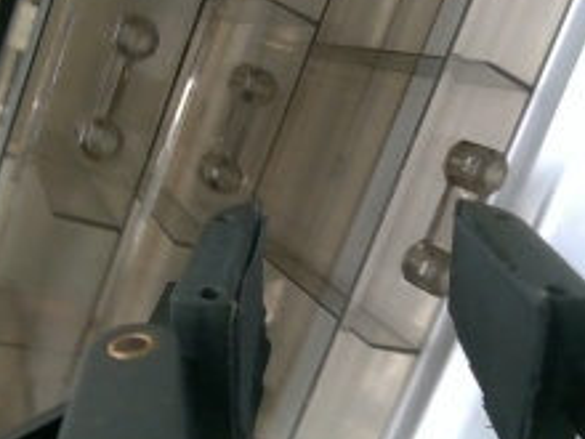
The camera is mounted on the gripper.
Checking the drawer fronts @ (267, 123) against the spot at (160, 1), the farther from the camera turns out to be the drawer fronts @ (267, 123).
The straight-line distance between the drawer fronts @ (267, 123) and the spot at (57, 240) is 6.4 cm.
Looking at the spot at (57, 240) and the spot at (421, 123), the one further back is the spot at (421, 123).
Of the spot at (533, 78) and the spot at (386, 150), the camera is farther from the spot at (386, 150).
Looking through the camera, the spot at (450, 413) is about 14.3 cm away.
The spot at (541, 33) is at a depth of 14.7 cm.
